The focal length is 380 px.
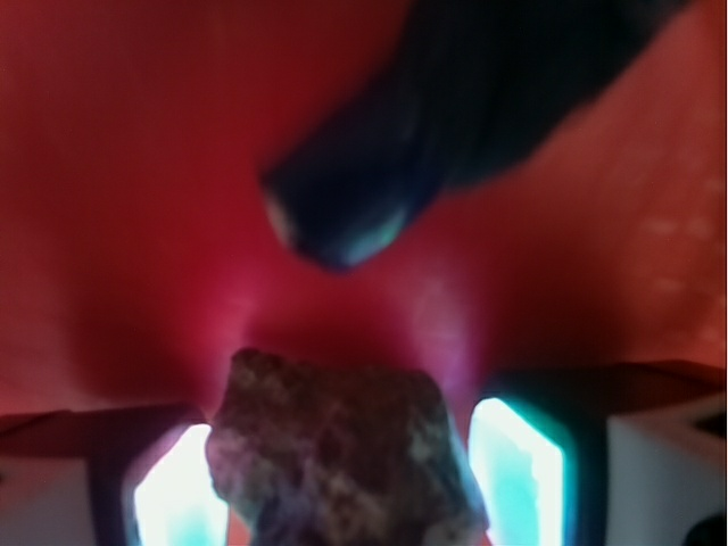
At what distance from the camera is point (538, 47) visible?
4.3cm

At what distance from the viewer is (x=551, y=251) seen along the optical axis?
0.195 ft

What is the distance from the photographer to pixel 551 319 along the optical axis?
0.219 ft

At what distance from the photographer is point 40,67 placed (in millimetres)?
42

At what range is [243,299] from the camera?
62 millimetres

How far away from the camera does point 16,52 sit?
41 mm

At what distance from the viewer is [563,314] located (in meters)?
0.066

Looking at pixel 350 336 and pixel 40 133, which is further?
pixel 350 336

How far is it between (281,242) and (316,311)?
0.045 feet

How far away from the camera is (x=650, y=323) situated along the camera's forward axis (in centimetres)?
6.9

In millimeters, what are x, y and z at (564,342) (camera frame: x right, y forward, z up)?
(42, 70, -12)

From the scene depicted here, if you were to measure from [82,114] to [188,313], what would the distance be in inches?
1.30

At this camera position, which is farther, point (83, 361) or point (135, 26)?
point (83, 361)

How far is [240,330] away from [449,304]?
36 mm

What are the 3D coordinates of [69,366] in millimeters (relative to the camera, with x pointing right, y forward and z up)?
(-53, 69, -17)

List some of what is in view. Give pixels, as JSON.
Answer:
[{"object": "rock", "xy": [340, 454]}]

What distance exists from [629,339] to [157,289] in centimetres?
8.8
